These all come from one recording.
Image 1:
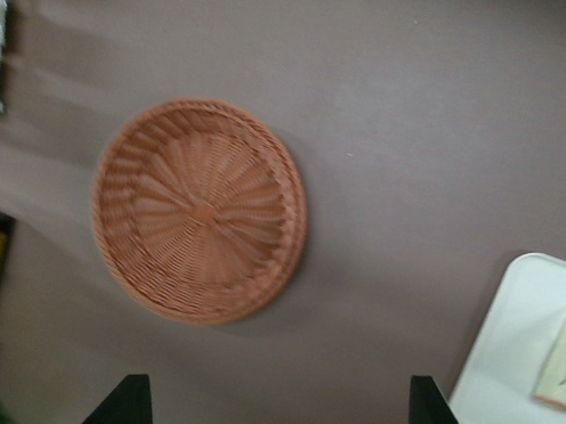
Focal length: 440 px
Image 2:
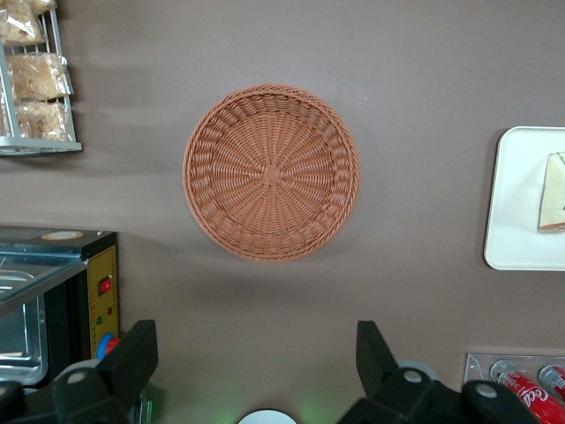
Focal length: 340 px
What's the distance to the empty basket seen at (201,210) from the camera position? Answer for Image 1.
approximately 24.5 inches
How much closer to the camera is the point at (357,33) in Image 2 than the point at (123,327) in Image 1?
3.8 inches
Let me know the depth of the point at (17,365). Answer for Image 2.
approximately 22.0 inches
